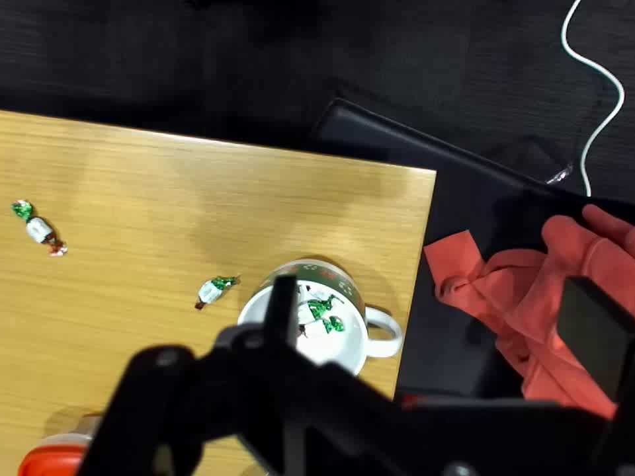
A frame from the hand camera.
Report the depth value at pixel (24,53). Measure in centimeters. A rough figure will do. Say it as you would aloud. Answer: one hundred twenty-seven centimetres
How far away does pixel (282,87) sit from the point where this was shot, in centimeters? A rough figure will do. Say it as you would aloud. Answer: one hundred twenty-four centimetres
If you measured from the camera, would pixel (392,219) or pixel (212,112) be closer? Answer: pixel (392,219)
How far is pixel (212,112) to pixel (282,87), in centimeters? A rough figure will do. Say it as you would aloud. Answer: nineteen centimetres
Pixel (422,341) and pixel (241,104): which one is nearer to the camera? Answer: pixel (422,341)
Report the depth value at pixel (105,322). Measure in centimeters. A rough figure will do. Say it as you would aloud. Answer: fifty-four centimetres
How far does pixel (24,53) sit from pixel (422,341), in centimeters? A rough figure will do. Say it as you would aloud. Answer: one hundred twenty-one centimetres
